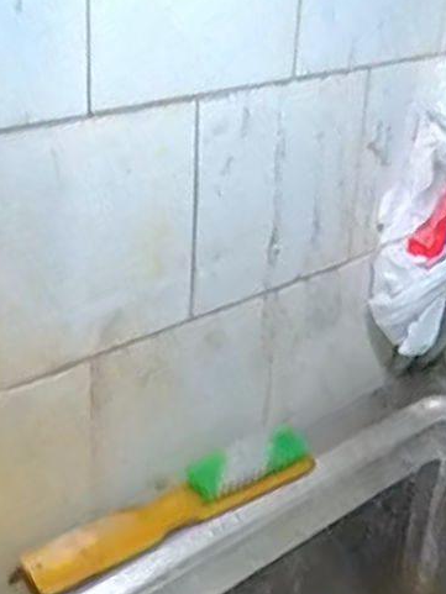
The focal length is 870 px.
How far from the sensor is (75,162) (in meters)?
0.471

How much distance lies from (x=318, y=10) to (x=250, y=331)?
223mm

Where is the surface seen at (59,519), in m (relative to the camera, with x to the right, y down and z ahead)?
(-0.100, 0.135, 0.551)

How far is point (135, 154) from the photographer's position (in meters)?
0.492

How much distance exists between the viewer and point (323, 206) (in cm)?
61.6

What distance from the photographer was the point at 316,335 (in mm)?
667

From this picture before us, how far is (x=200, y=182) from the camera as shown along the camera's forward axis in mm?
531

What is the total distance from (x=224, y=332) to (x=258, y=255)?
5.8cm

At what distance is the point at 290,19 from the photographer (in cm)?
52.5

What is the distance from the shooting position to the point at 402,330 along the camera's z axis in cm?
66.6

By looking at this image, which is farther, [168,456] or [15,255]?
[168,456]

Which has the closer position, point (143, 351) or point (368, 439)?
point (143, 351)

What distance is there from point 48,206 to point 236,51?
0.481 feet

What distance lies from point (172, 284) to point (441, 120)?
235 millimetres

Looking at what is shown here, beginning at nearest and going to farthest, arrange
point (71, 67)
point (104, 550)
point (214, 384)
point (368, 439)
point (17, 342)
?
point (71, 67), point (17, 342), point (104, 550), point (214, 384), point (368, 439)

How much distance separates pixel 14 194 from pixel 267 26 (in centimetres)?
18.7

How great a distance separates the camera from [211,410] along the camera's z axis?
1.983ft

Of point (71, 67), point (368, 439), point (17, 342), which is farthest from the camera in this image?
point (368, 439)

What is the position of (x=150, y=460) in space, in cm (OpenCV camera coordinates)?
(-4.8, 10.6, 58.2)

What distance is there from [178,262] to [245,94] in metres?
0.112

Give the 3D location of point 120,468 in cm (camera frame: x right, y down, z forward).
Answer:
(-6.5, 10.9, 56.9)

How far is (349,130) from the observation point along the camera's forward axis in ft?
1.975

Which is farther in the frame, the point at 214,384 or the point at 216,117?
the point at 214,384
